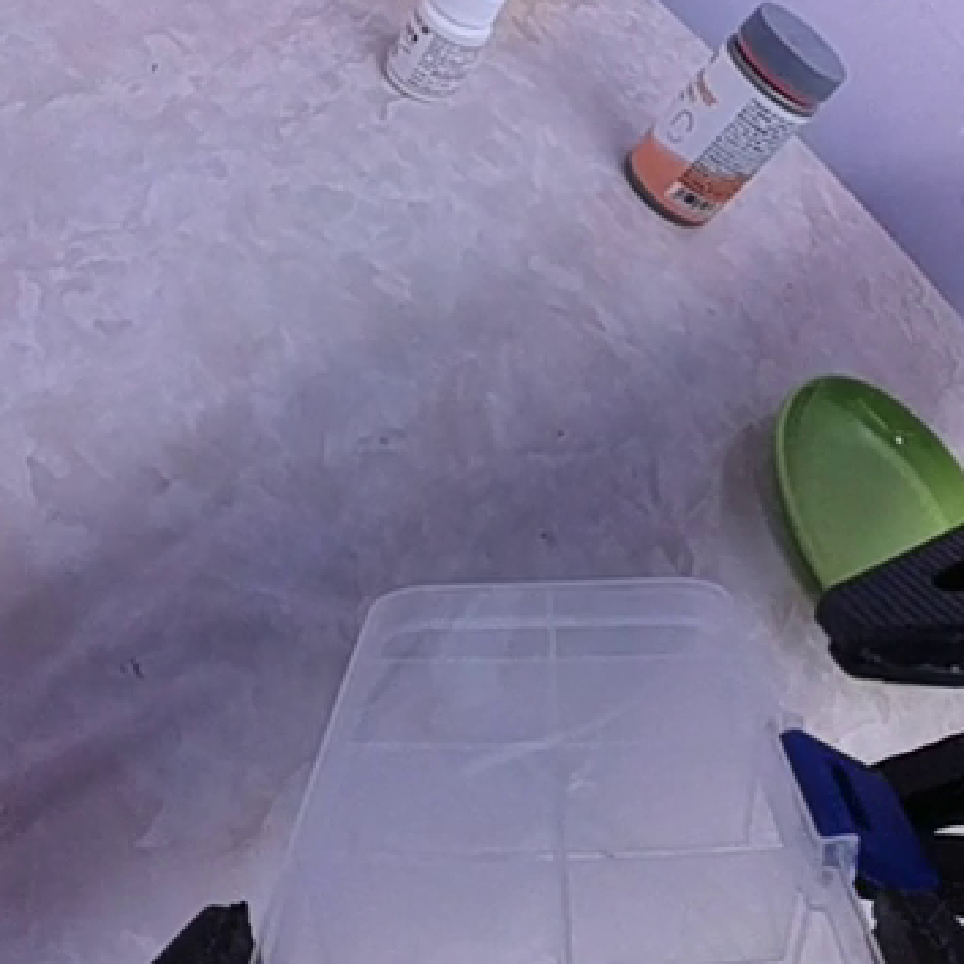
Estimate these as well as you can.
Could you check whether the grey cap seen at column 782, row 42 is right or left of the gripper in this image?
Right
Which way along the image's horizontal axis does the grey cap seen at column 782, row 42 need to go to meet the small white bottle seen at column 437, row 47? Reply with left or right.
Left
Hey, if I nudge the gripper 10 centimeters forward, are the fingertips going to end up past the small white bottle seen at column 437, row 47?
No
